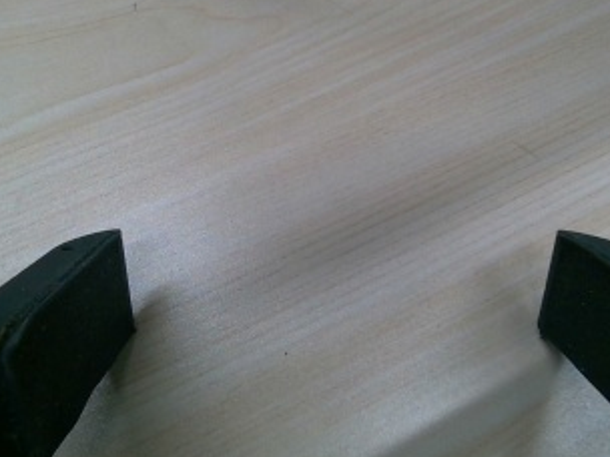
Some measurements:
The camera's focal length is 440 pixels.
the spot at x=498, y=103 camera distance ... 12.9 centimetres
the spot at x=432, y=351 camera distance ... 9.7 centimetres
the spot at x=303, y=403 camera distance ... 9.2 centimetres
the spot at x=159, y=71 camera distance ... 13.2 centimetres
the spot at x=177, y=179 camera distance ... 11.6 centimetres
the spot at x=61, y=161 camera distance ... 11.8 centimetres
